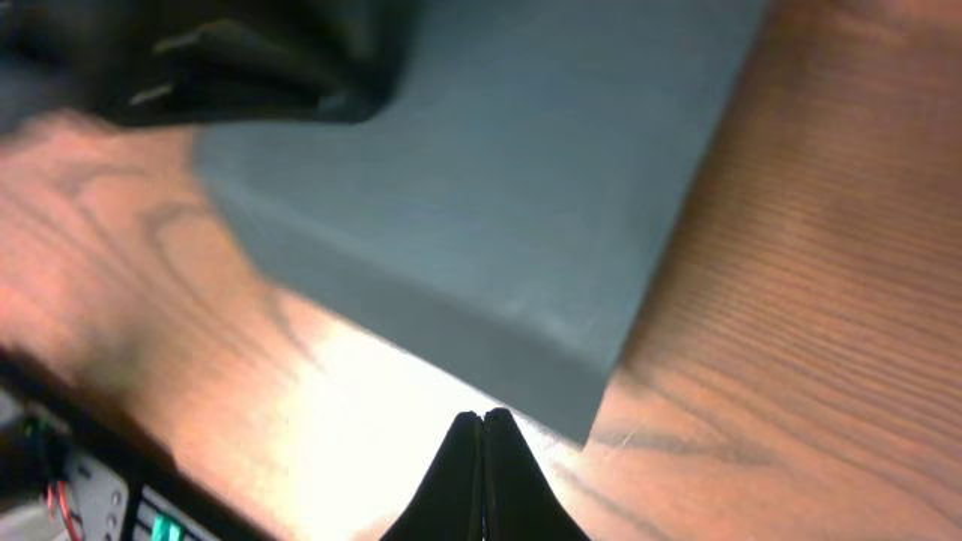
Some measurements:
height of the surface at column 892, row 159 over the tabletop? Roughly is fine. ~0.00 m
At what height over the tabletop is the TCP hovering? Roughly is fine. ~0.16 m
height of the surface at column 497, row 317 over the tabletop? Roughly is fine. ~0.09 m
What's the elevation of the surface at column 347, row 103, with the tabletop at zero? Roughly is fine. ~0.10 m
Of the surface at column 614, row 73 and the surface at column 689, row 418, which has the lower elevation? The surface at column 689, row 418
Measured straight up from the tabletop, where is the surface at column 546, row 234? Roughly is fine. ~0.09 m
